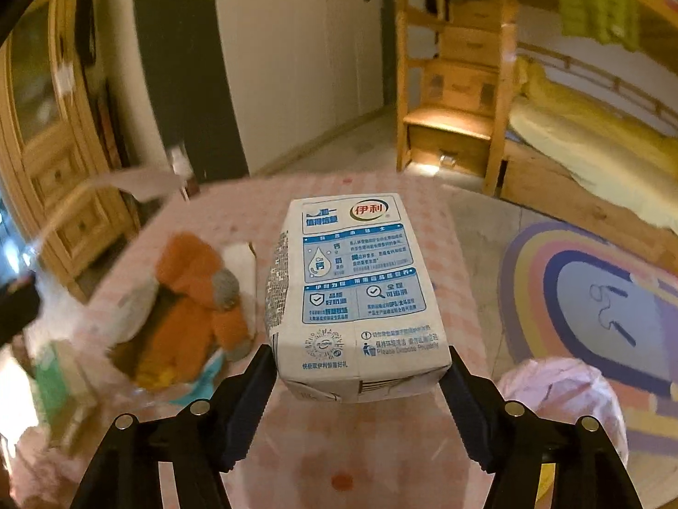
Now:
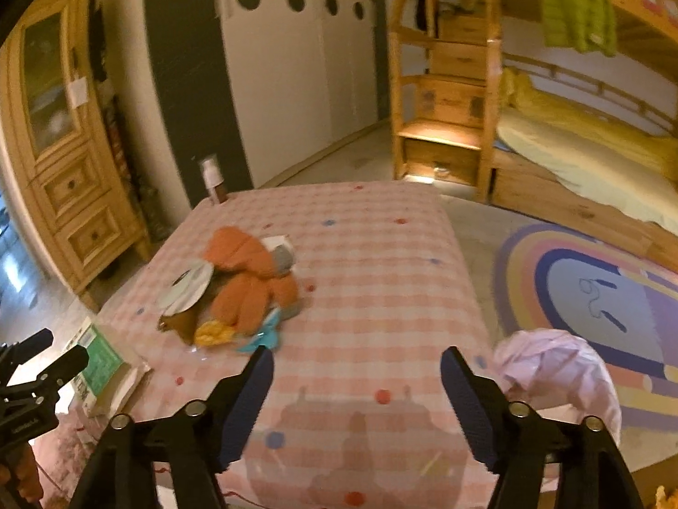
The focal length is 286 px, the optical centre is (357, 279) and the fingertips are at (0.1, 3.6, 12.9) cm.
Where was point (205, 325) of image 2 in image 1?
[146, 361]
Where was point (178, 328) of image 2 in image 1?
[120, 361]
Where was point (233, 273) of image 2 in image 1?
[180, 297]
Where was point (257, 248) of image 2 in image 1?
[205, 269]
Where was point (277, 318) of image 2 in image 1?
[219, 364]
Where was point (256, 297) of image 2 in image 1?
[196, 335]
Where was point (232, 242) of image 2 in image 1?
[182, 256]
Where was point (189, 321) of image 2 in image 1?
[132, 354]
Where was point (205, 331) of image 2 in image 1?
[146, 369]
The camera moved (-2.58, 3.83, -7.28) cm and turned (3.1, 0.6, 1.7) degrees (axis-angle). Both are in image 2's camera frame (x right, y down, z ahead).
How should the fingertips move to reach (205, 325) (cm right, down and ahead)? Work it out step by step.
Same point in image 1: (146, 361)
Lens distortion: too large to triangulate
Estimated depth ≈ 25.1 cm
Right of the camera ≈ -15.0 cm
Down from the camera ≈ 4.5 cm
Offset = (right, down, depth) − fingertips = (-15.0, 4.5, 25.1) − (0.1, 3.6, 12.9) = (-15.1, 0.9, 12.2) cm
Between the fingers? no
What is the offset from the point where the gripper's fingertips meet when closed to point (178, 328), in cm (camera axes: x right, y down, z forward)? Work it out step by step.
Same point in image 1: (120, 361)
Lens distortion: too large to triangulate
Estimated depth ≈ 24.2 cm
Right of the camera ≈ -17.9 cm
Down from the camera ≈ 4.9 cm
Offset = (right, down, depth) − fingertips = (-17.9, 4.9, 24.2) − (0.1, 3.6, 12.9) = (-18.0, 1.3, 11.3) cm
Between the fingers? no
